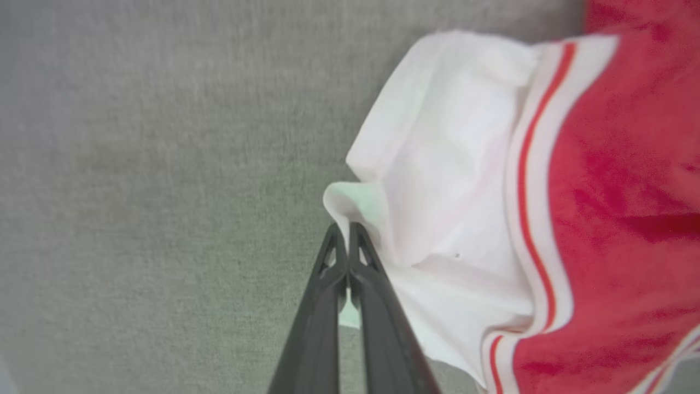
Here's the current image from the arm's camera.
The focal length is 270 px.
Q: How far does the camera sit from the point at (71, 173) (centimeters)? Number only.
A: 11.6
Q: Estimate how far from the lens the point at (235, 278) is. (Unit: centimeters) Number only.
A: 12.4
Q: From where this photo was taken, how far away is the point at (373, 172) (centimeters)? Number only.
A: 11.1
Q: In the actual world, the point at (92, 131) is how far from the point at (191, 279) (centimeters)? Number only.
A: 7.8
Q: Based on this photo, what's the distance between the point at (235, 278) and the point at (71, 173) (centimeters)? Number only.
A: 8.8
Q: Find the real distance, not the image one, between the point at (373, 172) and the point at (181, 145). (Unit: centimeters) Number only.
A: 8.1
